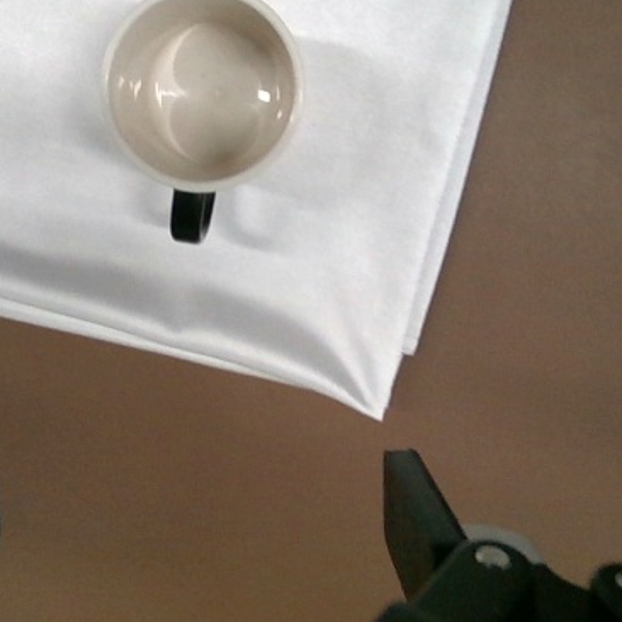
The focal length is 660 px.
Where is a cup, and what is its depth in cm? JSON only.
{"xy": [203, 67], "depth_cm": 38.3}
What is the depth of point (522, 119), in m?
0.375
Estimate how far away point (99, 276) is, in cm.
39.7
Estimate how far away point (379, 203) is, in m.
0.383
